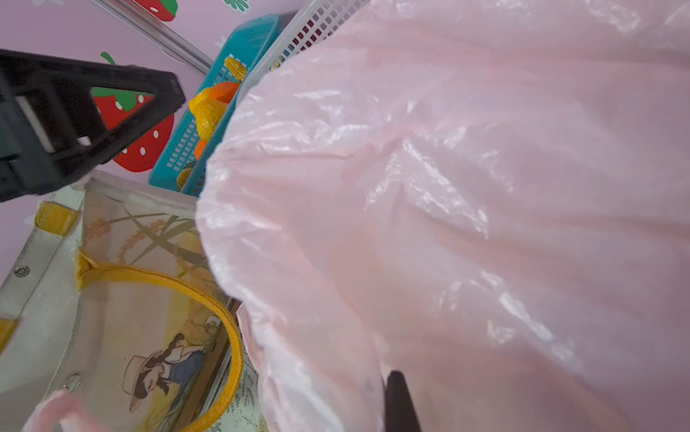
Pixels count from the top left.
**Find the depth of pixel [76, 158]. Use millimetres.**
194 millimetres.

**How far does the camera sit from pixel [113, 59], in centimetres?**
76.6 centimetres.

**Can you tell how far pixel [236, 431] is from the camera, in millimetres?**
410 millimetres.

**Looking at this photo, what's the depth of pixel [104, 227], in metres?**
0.356 metres.

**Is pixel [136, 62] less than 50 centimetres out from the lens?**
Nope.

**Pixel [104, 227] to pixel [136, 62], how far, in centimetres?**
58.6 centimetres.

